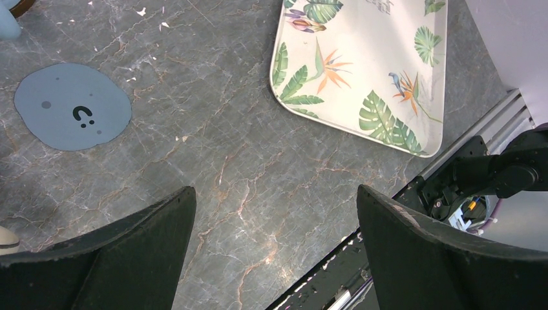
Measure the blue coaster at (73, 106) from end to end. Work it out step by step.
Real size ≈ 8.3 cm
Opposite edges: (58, 64), (87, 148)
Apparent size = √((87 - 58)² + (148 - 64)²) = 89 px
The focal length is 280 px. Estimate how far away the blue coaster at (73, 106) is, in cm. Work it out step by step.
Distance = focal length · real size / apparent size = 280 · 8.3 / 89 = 26.1 cm
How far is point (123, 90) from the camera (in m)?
0.28
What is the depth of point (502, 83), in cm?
61.1
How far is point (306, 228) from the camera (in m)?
0.35
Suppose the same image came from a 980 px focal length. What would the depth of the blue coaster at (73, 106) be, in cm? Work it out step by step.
Distance = focal length · real size / apparent size = 980 · 8.3 / 89 = 91.4 cm
